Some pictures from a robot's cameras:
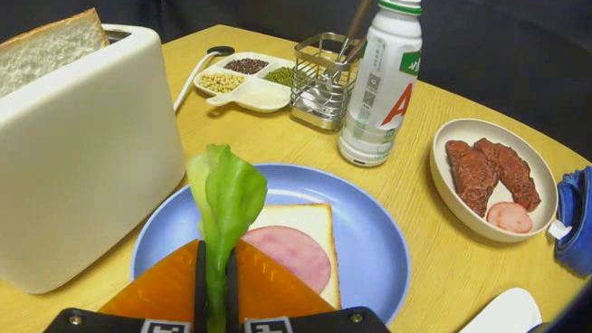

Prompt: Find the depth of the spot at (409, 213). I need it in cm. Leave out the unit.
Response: 28.7

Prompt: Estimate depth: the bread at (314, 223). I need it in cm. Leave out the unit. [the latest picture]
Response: 23.3

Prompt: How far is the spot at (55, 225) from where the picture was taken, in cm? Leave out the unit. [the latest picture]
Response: 13.7

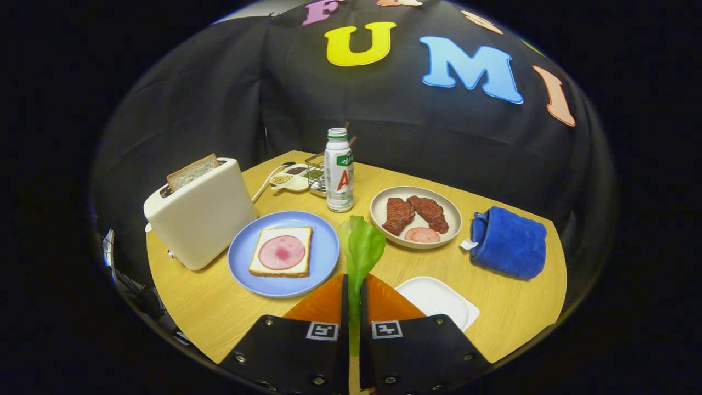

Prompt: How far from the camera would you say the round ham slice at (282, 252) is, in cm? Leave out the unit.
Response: 26.7

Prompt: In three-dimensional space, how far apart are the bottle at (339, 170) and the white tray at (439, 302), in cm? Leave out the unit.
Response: 32.7

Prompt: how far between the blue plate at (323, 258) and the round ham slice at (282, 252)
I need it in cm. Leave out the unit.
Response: 7.1

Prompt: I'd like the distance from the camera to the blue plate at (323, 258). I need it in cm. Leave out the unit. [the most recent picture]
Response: 27.4

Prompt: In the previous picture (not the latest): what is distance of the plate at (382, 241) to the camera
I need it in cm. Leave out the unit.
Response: 24.1

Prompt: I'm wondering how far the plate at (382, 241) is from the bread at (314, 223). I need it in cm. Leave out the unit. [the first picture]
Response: 6.7

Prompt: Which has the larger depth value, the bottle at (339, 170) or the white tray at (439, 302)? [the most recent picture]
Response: bottle

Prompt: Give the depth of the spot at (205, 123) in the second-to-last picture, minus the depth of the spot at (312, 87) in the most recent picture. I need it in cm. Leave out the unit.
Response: -23.9

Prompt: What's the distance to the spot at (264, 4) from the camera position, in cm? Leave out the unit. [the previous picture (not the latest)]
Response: 59.0

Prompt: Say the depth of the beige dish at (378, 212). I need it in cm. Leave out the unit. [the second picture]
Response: 39.7

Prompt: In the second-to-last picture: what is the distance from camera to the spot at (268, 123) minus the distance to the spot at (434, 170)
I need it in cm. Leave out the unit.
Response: 7.4

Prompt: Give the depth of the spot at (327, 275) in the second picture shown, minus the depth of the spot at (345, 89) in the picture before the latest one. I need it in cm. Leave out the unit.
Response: -11.1

